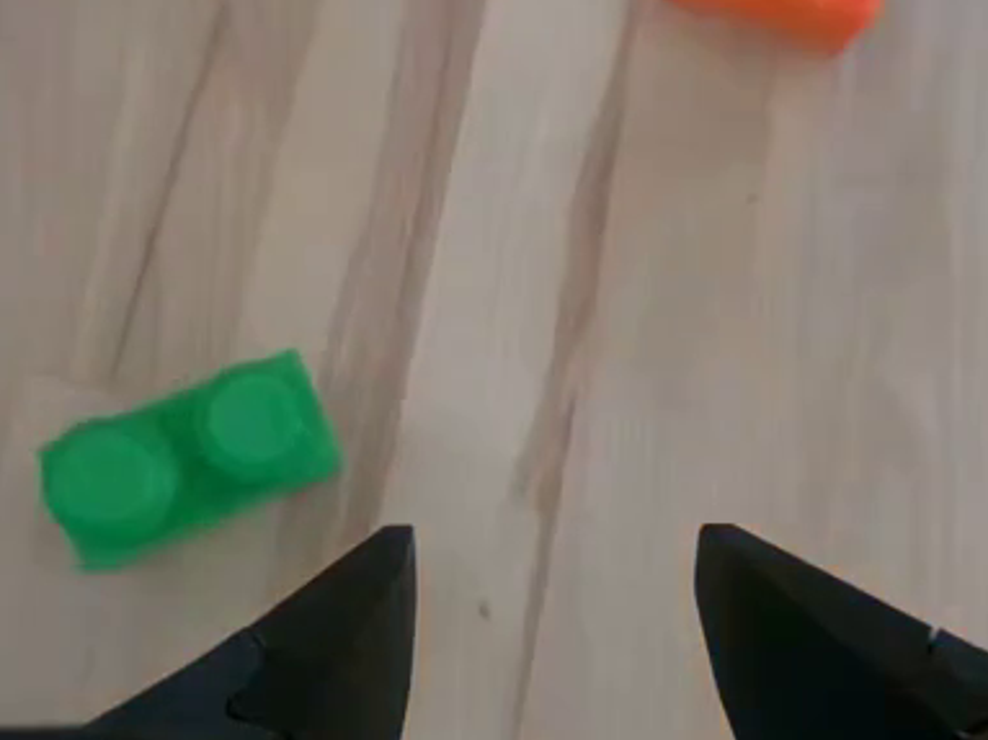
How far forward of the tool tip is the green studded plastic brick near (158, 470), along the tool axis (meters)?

0.065

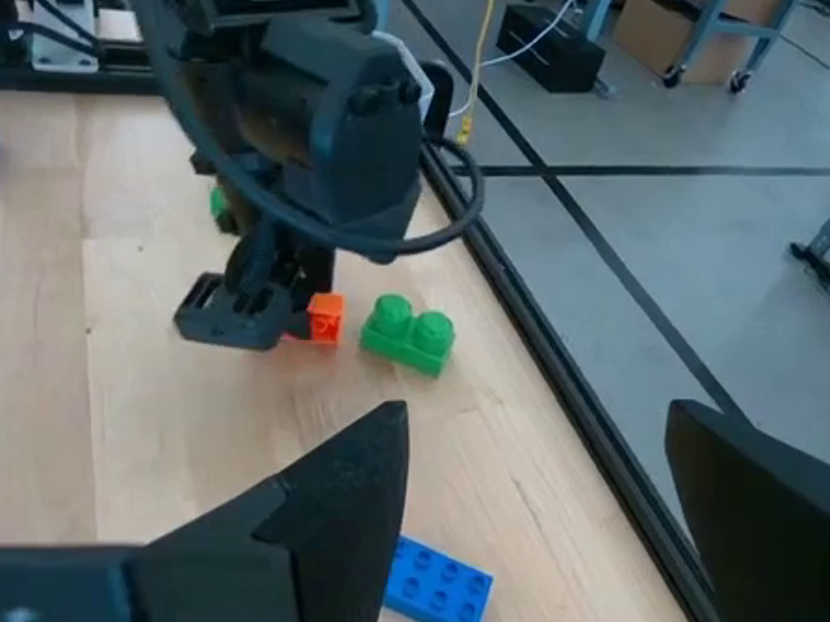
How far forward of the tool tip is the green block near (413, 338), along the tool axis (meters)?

0.300

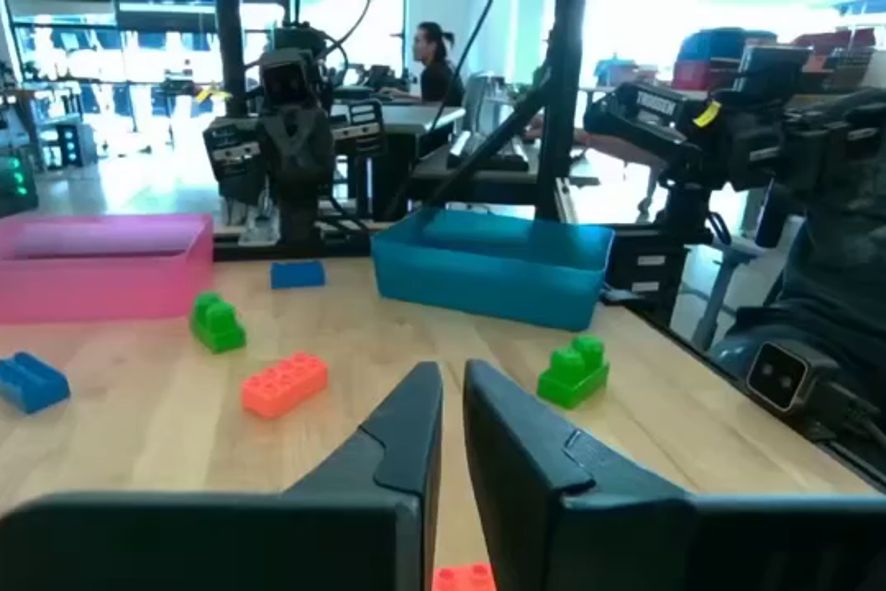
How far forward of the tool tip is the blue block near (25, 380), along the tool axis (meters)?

0.254

